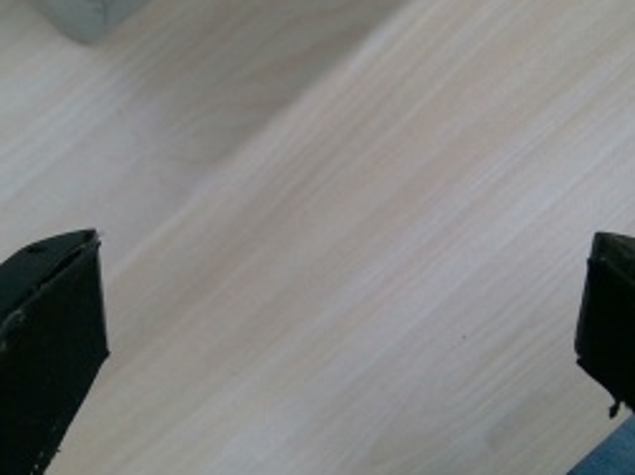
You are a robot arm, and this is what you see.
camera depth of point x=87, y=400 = 27.3 cm
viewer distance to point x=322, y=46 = 28.2 cm
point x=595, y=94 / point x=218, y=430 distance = 25.9 cm
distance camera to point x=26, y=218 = 27.3 cm
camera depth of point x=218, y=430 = 27.6 cm
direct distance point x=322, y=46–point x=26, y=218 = 17.5 cm
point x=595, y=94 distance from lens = 28.8 cm
